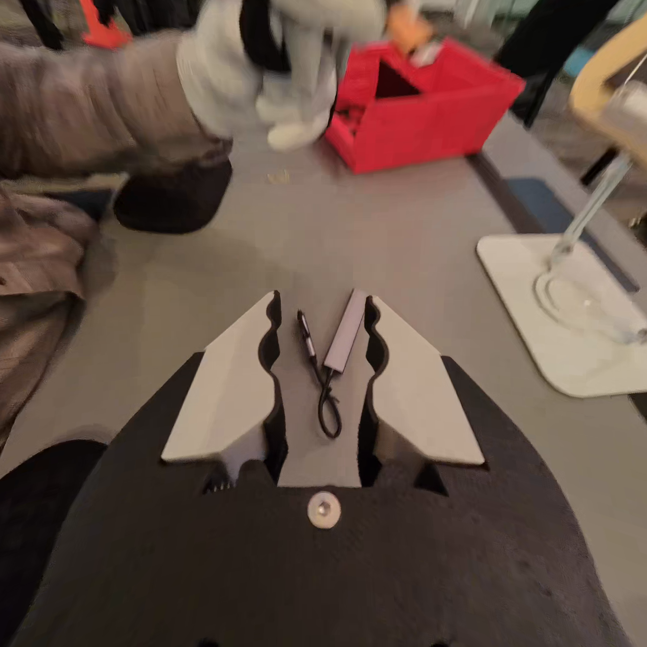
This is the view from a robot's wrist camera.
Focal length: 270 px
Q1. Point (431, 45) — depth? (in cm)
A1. 10.5 cm

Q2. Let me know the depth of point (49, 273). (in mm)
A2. 235 mm

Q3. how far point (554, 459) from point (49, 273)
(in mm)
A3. 473 mm

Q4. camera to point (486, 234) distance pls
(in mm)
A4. 393 mm

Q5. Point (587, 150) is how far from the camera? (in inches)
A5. 81.0 in

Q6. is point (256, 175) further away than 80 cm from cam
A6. Nope

